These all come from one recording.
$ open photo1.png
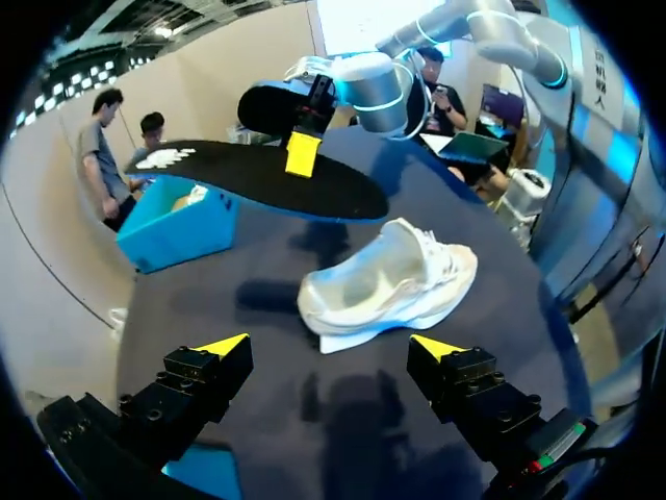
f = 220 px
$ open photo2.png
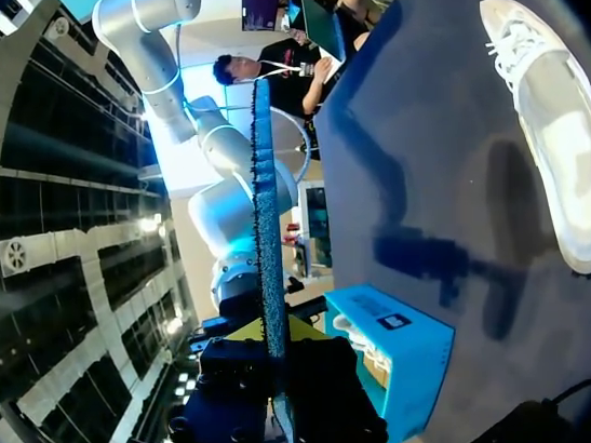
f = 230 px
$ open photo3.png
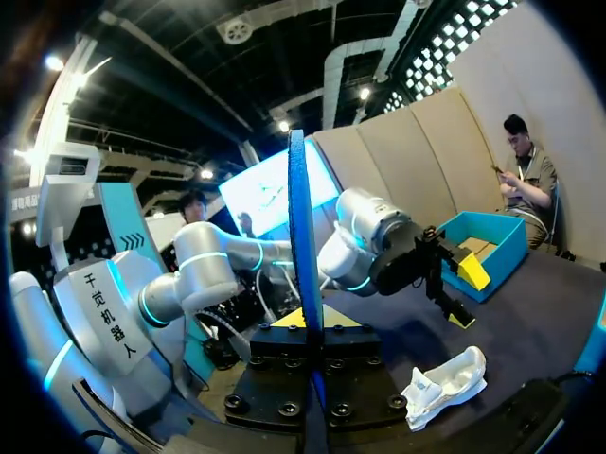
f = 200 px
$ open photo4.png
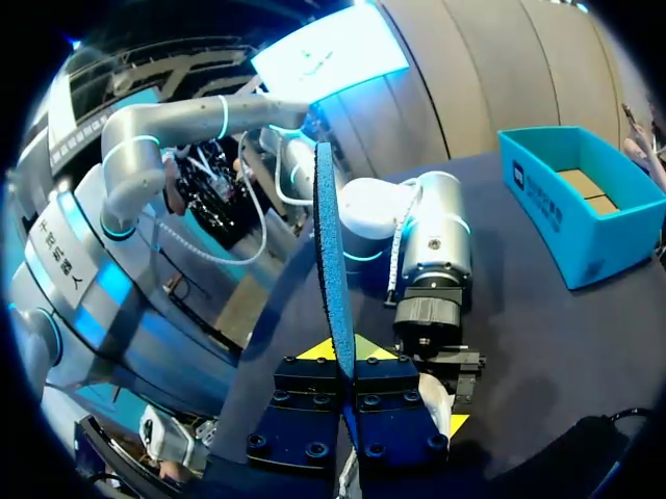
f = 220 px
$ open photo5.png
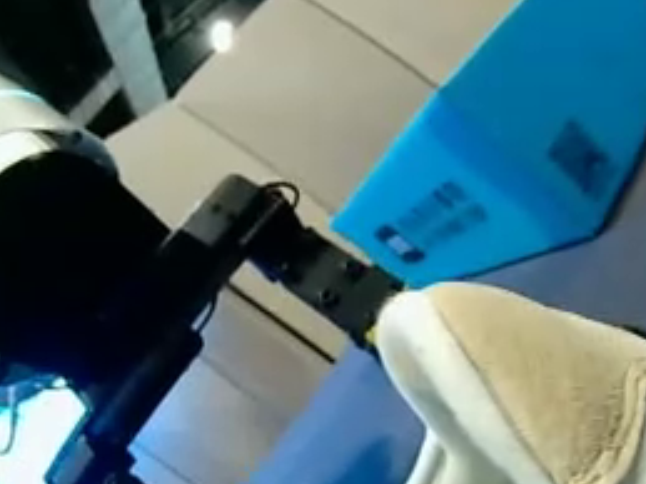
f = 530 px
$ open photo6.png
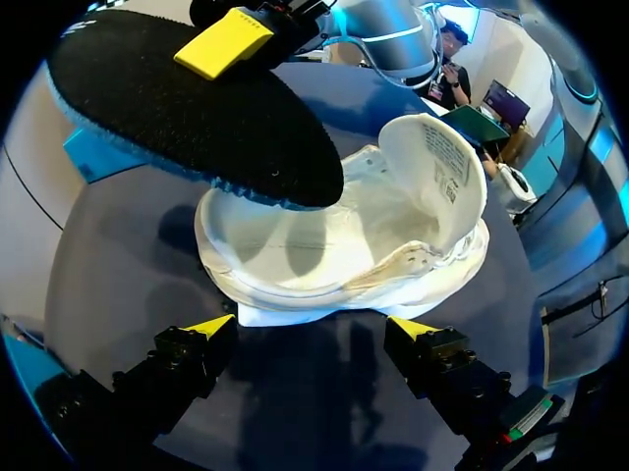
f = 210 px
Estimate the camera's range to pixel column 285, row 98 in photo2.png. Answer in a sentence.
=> The estimated depth of pixel column 285, row 98 in photo2.png from the camera is 1288 mm.
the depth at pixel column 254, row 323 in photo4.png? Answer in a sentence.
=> The depth of pixel column 254, row 323 in photo4.png is 1719 mm.
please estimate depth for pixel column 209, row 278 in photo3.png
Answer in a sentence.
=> Seen from the camera, pixel column 209, row 278 in photo3.png lies at a depth of 364 mm.
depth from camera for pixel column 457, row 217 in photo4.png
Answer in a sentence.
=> Pixel column 457, row 217 in photo4.png sits 272 mm from the camera.
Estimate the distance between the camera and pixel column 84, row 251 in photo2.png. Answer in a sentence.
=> Along the camera's viewing axis, pixel column 84, row 251 in photo2.png is 2929 mm out.
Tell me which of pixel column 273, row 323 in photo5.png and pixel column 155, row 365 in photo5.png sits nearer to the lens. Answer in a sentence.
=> From the camera's viewpoint, the closer of pixel column 273, row 323 in photo5.png and pixel column 155, row 365 in photo5.png is pixel column 155, row 365 in photo5.png.
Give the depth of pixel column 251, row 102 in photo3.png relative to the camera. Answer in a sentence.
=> The camera depth at pixel column 251, row 102 in photo3.png is 3650 mm.
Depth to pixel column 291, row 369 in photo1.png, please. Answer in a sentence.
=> The camera depth at pixel column 291, row 369 in photo1.png is 285 mm.
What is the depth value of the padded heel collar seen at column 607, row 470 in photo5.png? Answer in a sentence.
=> Measured from the camera, the padded heel collar seen at column 607, row 470 in photo5.png is 65 mm away.
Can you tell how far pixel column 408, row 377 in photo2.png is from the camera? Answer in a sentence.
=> The z-distance from the camera to pixel column 408, row 377 in photo2.png is 272 mm.
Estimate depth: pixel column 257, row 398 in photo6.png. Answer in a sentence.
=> By my estimate, pixel column 257, row 398 in photo6.png is 142 mm from the camera.
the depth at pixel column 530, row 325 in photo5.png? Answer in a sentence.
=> The picture puts pixel column 530, row 325 in photo5.png at a depth of 83 mm.
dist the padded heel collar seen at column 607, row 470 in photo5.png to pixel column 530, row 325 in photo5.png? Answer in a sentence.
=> From the padded heel collar seen at column 607, row 470 in photo5.png to pixel column 530, row 325 in photo5.png it is 28 mm.
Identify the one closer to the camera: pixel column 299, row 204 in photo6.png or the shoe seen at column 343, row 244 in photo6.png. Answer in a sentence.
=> Looking at pixel column 299, row 204 in photo6.png and the shoe seen at column 343, row 244 in photo6.png, the camera sits closer to pixel column 299, row 204 in photo6.png.
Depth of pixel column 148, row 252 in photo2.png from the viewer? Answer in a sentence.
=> In camera coordinates, pixel column 148, row 252 in photo2.png has a depth of 5068 mm.
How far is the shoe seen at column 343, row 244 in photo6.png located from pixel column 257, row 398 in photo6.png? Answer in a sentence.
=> Pixel column 257, row 398 in photo6.png lies at a distance from the shoe seen at column 343, row 244 in photo6.png of about 166 mm.
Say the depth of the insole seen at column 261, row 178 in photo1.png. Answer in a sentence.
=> In camera coordinates, the insole seen at column 261, row 178 in photo1.png has a depth of 150 mm.
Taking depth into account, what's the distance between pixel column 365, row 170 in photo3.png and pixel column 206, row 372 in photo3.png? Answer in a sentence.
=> The segment joining pixel column 365, row 170 in photo3.png and pixel column 206, row 372 in photo3.png has a length of 3159 mm.
